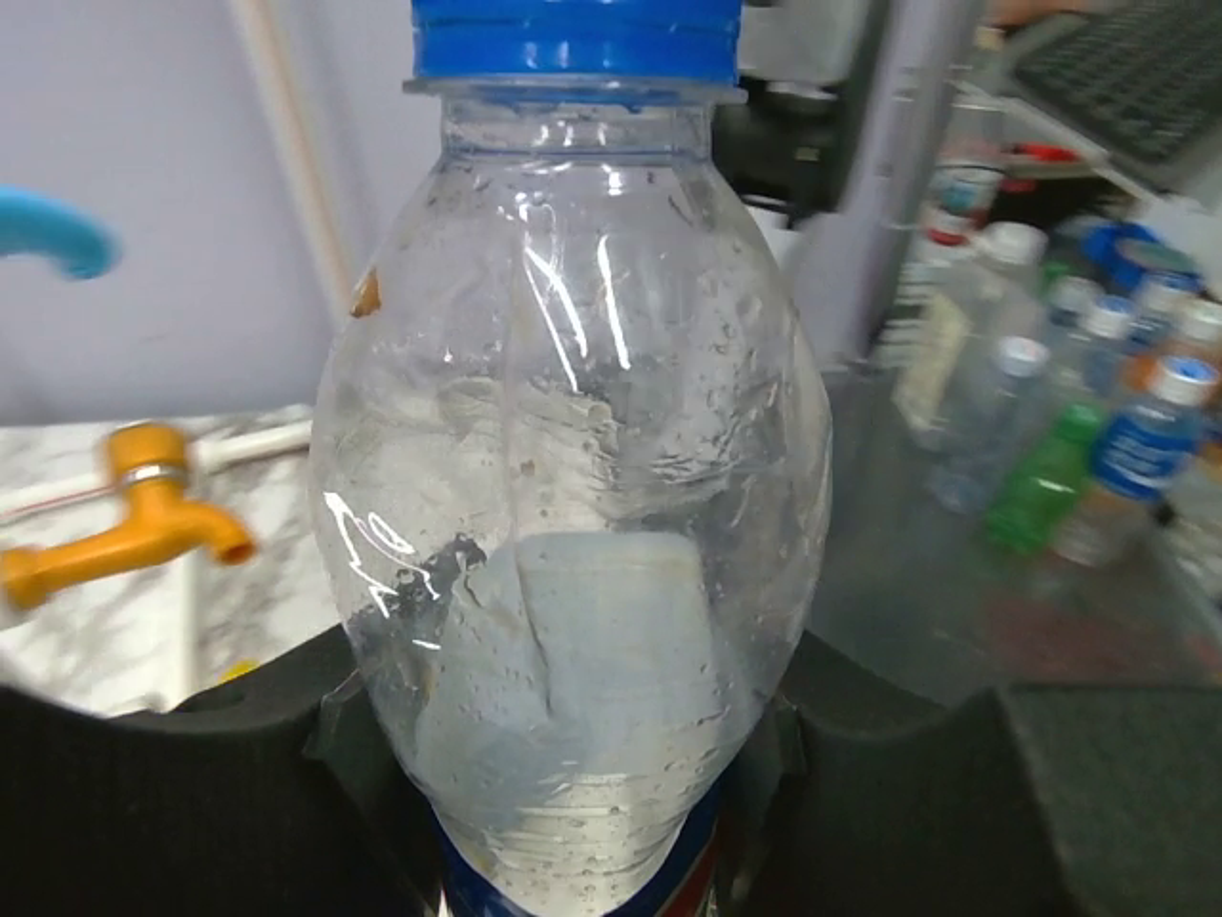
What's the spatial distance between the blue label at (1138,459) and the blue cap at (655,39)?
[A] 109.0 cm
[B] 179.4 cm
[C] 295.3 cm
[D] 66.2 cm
[D]

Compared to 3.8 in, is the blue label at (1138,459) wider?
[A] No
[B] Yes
[A]

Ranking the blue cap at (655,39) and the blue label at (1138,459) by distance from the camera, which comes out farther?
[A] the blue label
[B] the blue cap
[A]

